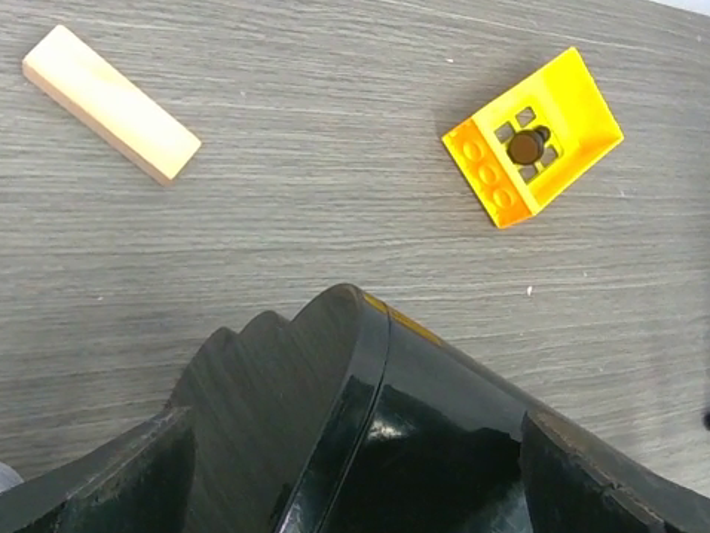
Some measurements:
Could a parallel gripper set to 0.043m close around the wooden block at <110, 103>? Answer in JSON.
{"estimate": true}
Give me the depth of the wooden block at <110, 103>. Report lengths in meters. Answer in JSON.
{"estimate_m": 0.277}
